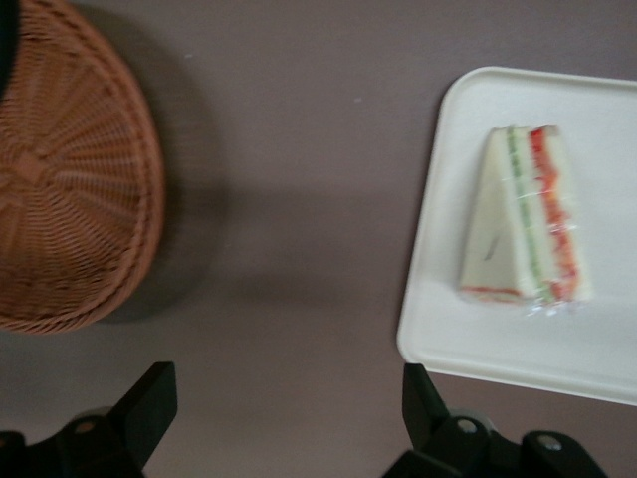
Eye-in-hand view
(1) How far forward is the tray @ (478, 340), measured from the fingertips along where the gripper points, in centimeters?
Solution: The tray @ (478, 340) is 18.4 cm ahead.
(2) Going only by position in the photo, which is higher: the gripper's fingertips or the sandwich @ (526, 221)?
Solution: The sandwich @ (526, 221) is higher in the photo.
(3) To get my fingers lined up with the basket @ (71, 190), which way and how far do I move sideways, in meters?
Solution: 0.218 m to the left to line up with the basket @ (71, 190).
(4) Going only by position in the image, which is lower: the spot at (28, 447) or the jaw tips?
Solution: In the image, the spot at (28, 447) appears lower than the jaw tips.
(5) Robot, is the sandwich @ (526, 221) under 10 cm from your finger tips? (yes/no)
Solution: no
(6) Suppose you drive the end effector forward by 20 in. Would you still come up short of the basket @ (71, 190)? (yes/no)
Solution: no
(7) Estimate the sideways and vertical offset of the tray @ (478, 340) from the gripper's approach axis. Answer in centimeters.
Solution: To center the tray @ (478, 340) on the tool axis, the gripper moves 15.9 cm to the right and 6.8 cm down.
